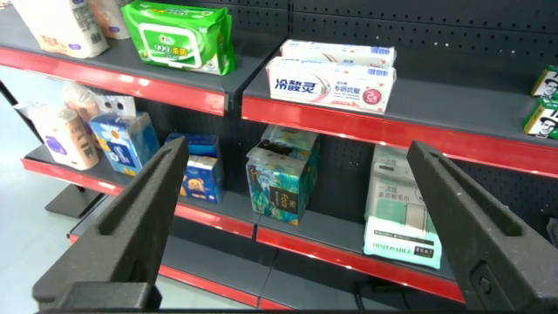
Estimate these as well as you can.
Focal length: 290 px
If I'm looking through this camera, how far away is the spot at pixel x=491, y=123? about 40.8 centimeters
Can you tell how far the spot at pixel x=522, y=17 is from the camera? about 51.0 centimeters
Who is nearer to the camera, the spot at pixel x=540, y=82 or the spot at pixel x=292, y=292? the spot at pixel x=540, y=82
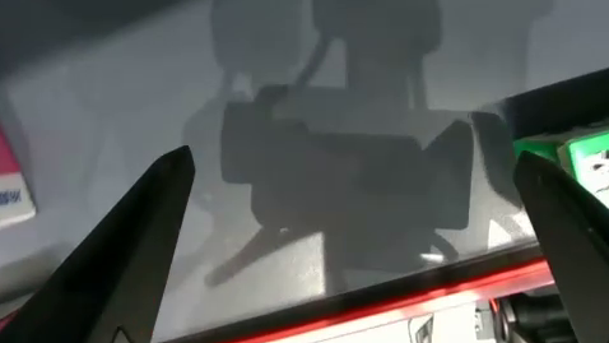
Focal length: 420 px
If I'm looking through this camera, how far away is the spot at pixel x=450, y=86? about 15.6 centimeters
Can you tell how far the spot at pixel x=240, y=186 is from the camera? about 17.8 centimeters
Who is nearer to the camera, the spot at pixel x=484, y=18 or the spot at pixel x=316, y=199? the spot at pixel x=484, y=18
